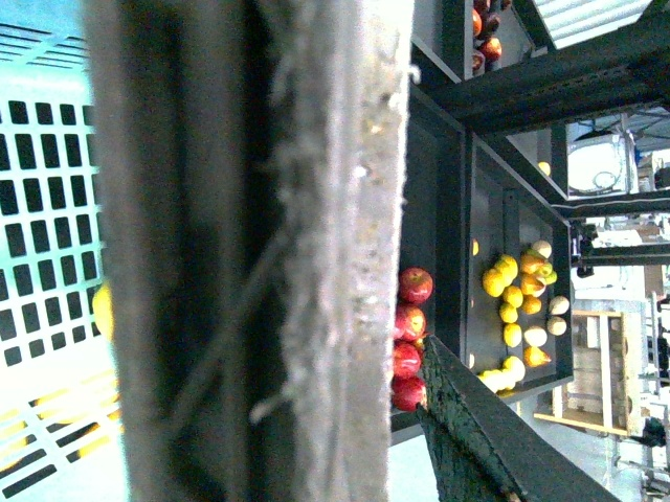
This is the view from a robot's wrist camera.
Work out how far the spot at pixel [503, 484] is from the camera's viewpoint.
6.3 centimeters
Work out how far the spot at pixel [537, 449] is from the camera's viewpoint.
6.5 centimeters
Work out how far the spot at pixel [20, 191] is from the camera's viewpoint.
26.0 centimeters
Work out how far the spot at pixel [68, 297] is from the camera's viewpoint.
28.9 centimeters
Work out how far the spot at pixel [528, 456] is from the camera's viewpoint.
6.4 centimeters
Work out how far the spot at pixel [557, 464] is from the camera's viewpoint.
6.3 centimeters
